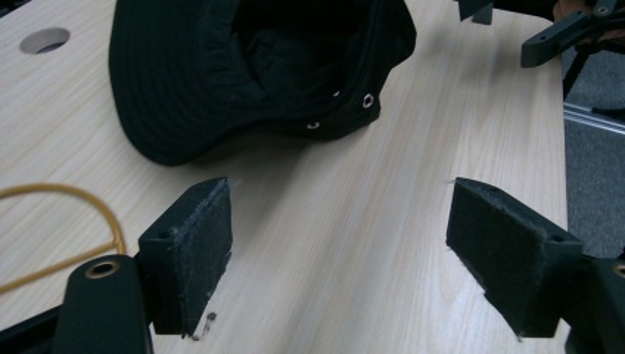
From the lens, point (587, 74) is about 135 cm away.
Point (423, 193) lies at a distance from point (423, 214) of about 2 cm.
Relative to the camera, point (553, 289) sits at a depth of 7 cm.
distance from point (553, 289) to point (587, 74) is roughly 177 cm
